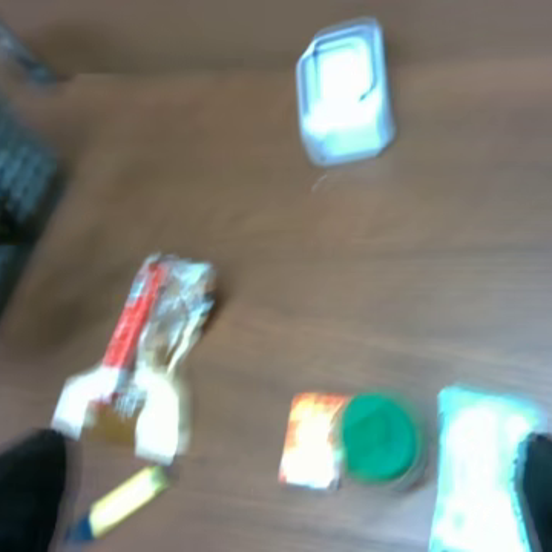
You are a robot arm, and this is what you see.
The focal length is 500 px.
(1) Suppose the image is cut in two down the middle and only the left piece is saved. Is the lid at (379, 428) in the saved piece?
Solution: no
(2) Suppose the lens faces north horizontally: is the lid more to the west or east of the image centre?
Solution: east
